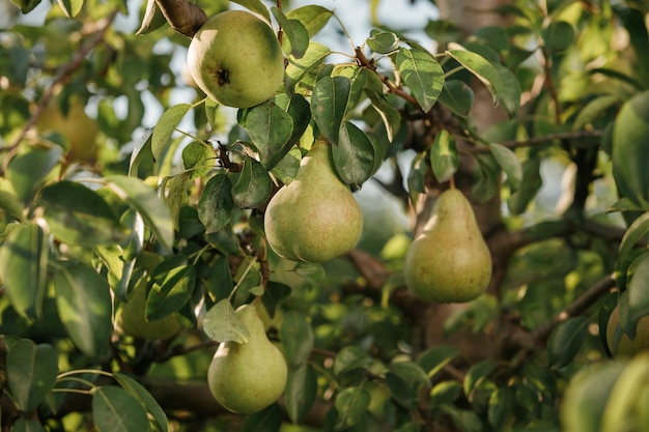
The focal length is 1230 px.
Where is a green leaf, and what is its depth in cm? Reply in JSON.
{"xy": [84, 308], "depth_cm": 81.8}
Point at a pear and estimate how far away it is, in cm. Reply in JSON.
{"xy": [313, 212], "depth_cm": 94.7}
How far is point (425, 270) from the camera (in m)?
1.126
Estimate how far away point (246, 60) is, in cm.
89.4
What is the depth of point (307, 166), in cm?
97.4
